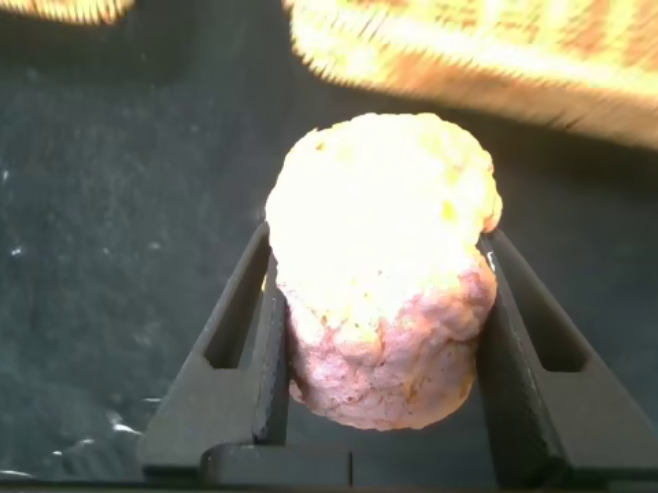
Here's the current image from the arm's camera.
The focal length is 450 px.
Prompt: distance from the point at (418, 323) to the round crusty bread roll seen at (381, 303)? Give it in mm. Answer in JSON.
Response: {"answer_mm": 8}

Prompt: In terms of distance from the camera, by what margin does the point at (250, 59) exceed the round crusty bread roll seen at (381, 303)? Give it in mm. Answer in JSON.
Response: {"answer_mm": 117}

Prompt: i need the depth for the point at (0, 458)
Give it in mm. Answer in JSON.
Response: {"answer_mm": 232}

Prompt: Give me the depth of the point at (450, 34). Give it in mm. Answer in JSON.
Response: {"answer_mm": 132}

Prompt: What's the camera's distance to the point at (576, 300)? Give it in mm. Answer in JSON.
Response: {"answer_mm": 210}

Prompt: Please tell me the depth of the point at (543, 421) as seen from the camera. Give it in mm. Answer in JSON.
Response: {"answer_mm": 67}

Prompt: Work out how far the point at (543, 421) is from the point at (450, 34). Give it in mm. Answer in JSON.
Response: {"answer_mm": 112}

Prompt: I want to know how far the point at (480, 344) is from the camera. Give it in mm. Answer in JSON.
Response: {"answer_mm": 96}

